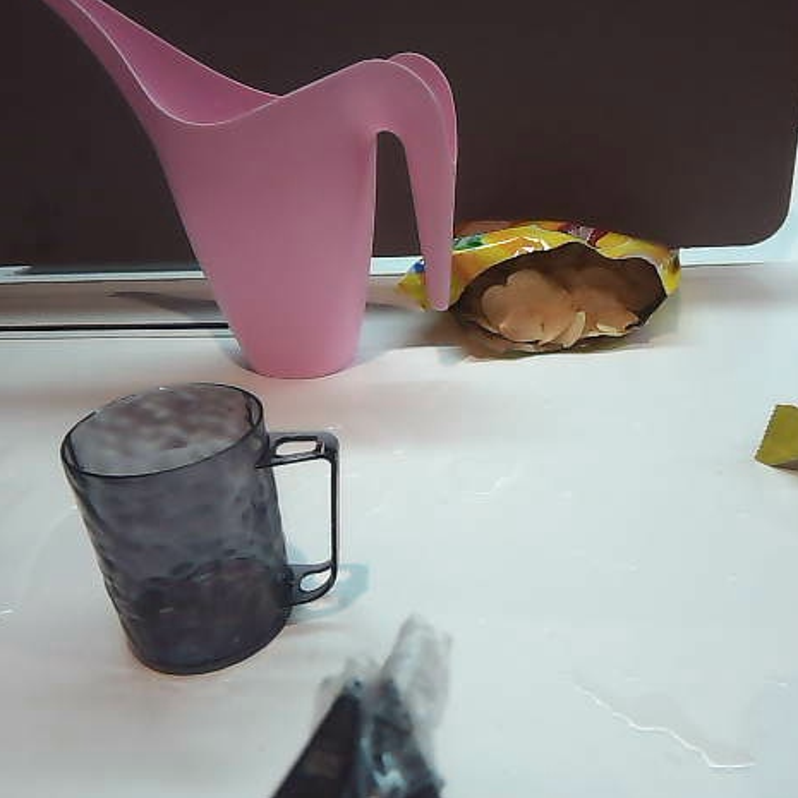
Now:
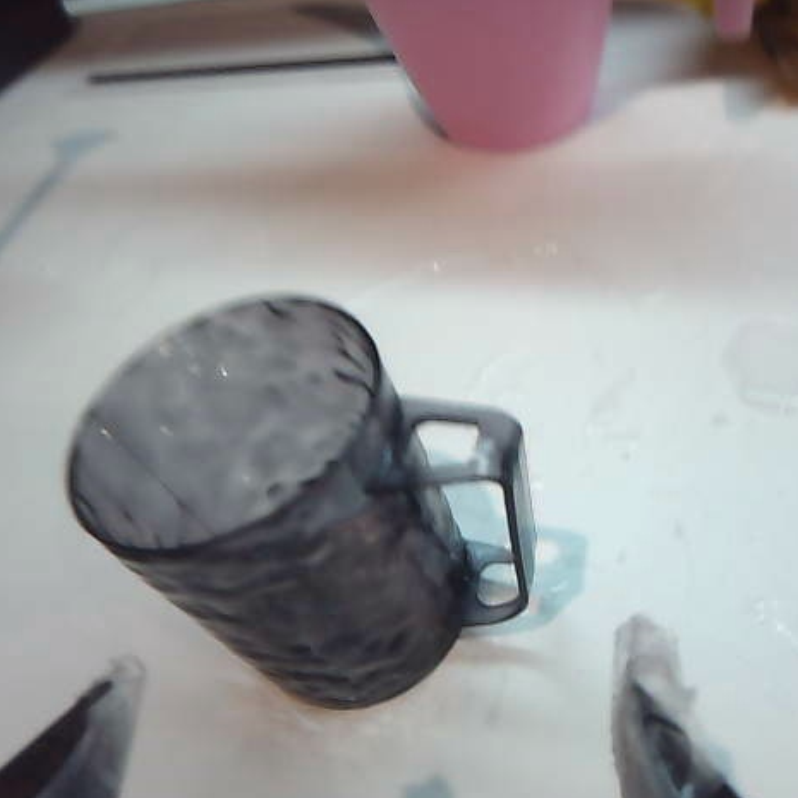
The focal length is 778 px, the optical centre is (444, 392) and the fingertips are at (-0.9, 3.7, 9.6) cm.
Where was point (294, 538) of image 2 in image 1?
[192, 480]
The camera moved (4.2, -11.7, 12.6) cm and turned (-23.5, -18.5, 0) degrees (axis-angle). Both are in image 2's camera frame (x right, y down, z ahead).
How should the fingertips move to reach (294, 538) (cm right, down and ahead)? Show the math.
In image 1: (192, 480)
Lens distortion: small
Without the rotation = (192, 480) rotated by (23.5, 18.5, 0) degrees = (450, 154)
Disparity in y = 154 - 538 = -384 px
Pixels from centre = 154 - 392 = -238 px
Depth = (focal length * move down - pixels from centre * move ahead) / disparity = (778 * (-11.7) - (-238) * 12.6) / (-384) = (-9102.6 - (-2998.8)) / (-384) = -6103.8 / (-384) = 15.9 cm
Right of the camera = (x - centre x) * depth / focal length = (294 - 444) * 15.9 / 778 = -3.1 cm
Down from the camera = (y - centre y) * depth / focal length = (538 - 392) * 15.9 / 778 = 3.0 cm
Offset = (right, down, depth) - fingertips = (-3.1, 3.0, 15.9) - (-0.9, 3.7, 9.6) = (-2.2, -0.7, 6.3) cm
Between the fingers? no
